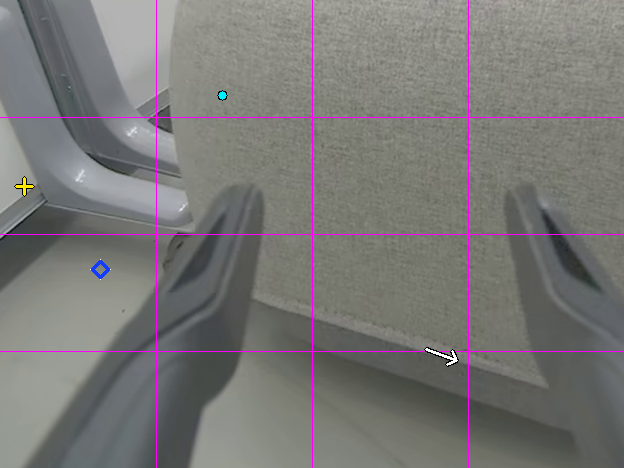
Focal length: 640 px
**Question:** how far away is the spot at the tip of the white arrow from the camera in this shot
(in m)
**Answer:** 0.361 meters.

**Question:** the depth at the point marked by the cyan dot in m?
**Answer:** 0.335 meters.

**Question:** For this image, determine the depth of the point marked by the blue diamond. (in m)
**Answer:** 0.636 meters.

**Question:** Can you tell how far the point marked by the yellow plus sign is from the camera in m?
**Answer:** 0.603 meters.

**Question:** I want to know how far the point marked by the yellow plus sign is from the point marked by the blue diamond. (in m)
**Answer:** 0.102 meters.

